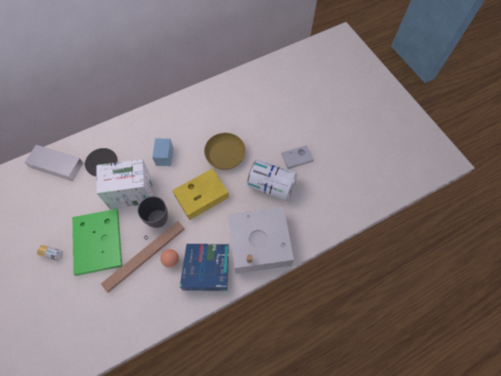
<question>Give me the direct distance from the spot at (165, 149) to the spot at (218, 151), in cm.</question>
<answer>14.0</answer>
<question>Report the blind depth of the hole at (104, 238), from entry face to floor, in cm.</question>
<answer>0.5</answer>
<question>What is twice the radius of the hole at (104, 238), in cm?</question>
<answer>1.7</answer>
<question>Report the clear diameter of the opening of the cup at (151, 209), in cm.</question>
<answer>6.2</answer>
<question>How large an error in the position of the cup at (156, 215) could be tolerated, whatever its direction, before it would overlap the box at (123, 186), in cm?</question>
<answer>1.4</answer>
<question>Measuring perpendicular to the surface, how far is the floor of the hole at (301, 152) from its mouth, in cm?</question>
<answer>1.0</answer>
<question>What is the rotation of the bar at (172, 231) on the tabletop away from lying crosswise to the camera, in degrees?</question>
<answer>43</answer>
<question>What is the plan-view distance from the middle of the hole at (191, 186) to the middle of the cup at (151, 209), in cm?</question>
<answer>11.0</answer>
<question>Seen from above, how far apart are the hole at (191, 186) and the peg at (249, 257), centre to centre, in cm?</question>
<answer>23.9</answer>
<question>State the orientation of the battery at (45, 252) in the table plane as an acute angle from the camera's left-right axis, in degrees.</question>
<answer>16</answer>
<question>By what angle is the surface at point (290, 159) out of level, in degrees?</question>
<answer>1</answer>
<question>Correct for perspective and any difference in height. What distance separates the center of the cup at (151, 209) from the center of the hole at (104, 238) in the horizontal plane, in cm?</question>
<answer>12.9</answer>
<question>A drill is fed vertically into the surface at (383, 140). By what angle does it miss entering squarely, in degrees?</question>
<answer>0</answer>
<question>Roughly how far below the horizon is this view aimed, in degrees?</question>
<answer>65</answer>
